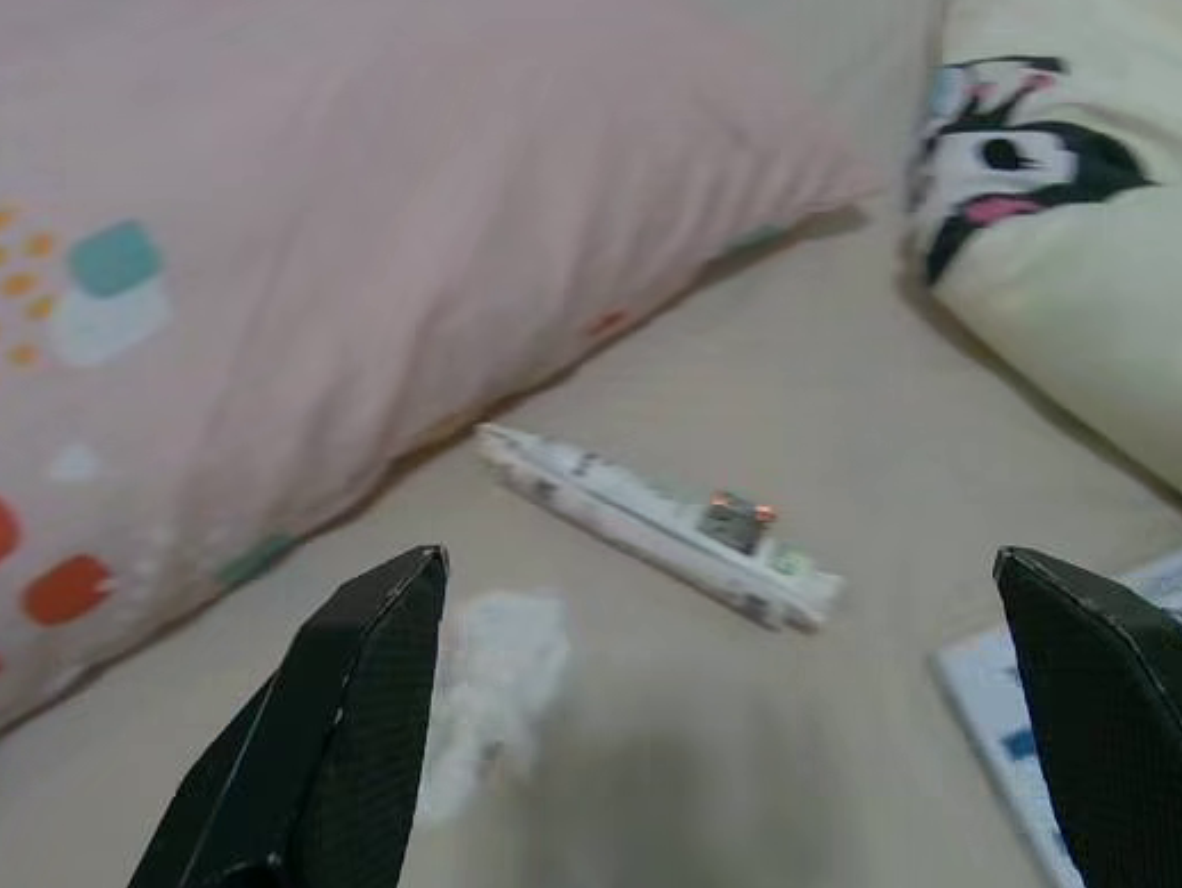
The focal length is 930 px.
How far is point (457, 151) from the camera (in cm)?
32.8
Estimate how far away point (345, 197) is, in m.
0.312
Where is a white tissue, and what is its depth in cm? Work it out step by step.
Position in the image: (505, 663)
Edges: (469, 800), (523, 595)
Span in the image = sqrt((523 - 469)^2 + (800 - 595)^2) = 212 px
True span: about 7.1 cm
Distance from the camera = focal length * true span / span in the image = 930 * 7.1 / 212 = 31.1 cm
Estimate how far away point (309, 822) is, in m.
0.070
